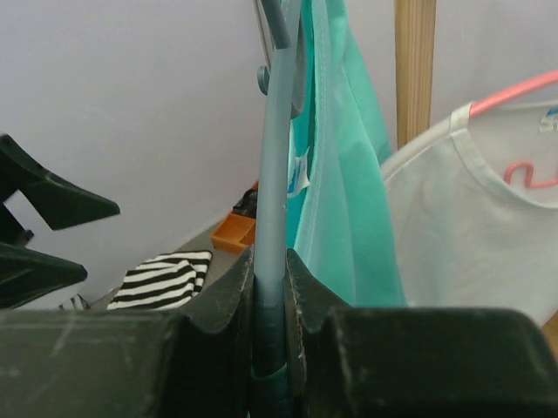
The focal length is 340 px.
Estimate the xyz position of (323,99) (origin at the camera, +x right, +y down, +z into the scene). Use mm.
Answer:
(26, -60, 181)

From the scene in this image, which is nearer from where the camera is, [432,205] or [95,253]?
[432,205]

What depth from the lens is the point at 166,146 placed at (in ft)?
2.771

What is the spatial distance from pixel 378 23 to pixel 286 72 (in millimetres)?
601

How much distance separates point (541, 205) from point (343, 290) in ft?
0.762

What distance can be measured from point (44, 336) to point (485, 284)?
44.1 cm

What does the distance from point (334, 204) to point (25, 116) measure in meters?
0.707

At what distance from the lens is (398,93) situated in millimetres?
423

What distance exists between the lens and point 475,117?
0.895ft

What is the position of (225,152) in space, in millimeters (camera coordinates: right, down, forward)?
(-137, -168, 957)

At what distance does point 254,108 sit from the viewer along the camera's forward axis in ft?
3.132

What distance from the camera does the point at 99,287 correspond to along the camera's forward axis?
2.943 feet

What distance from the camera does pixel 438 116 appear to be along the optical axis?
63.4 cm

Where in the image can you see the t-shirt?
[344, 173]

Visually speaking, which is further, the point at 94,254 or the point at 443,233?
the point at 94,254

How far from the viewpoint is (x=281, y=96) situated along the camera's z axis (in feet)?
0.431

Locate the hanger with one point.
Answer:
[277,173]

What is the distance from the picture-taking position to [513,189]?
1.006 feet

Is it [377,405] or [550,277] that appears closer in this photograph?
[377,405]
